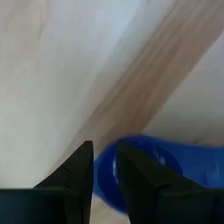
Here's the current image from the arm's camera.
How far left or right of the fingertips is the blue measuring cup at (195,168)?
It's 53 millimeters to the right.

